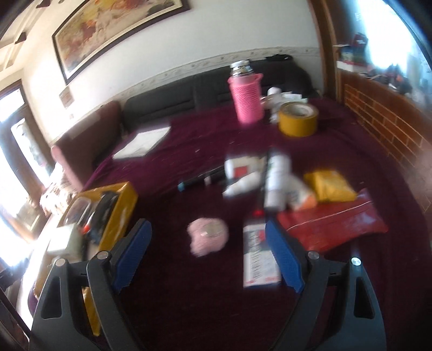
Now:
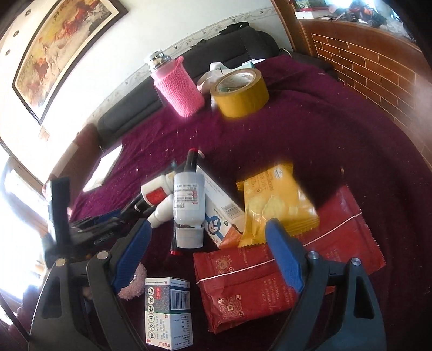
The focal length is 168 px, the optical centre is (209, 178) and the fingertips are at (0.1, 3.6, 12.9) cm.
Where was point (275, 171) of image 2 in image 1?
[333, 172]
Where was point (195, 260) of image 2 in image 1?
[282, 215]
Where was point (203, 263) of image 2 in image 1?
[290, 216]
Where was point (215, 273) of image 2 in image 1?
[302, 221]
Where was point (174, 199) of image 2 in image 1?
[271, 172]
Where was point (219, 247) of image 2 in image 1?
[297, 210]
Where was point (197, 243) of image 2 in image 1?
[283, 205]
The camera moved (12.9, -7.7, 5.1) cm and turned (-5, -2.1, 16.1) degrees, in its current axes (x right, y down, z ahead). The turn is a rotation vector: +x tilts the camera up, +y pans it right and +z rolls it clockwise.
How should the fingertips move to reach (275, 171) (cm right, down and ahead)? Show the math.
In image 1: (333, 172)
Lens distortion: too large to triangulate
Estimated depth: about 15.4 cm
Right of the camera: about 6.4 cm
Down from the camera: about -0.7 cm
Offset = (right, down, depth) - fingertips = (6.4, -0.7, 15.4) - (0.1, 3.6, 12.9) = (6.3, -4.3, 2.5) cm
Between the fingers? no
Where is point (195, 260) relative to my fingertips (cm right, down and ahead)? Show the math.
In image 1: (282, 215)
Lens distortion: too large to triangulate
Estimated depth: about 15.2 cm
Right of the camera: about -1.5 cm
Down from the camera: about 8.1 cm
Offset = (right, down, depth) - fingertips = (-1.5, 8.1, 15.2) - (0.1, 3.6, 12.9) = (-1.6, 4.5, 2.3) cm
Between the fingers? no
